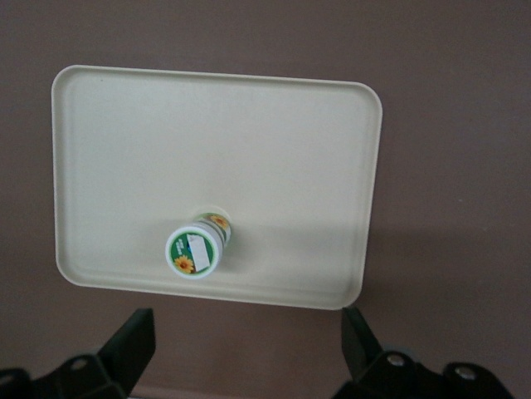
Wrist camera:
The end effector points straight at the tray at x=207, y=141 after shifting 6.4 centimeters to the left and 9.3 centimeters up.
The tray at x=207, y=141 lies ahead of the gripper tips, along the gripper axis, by 23.7 centimeters.
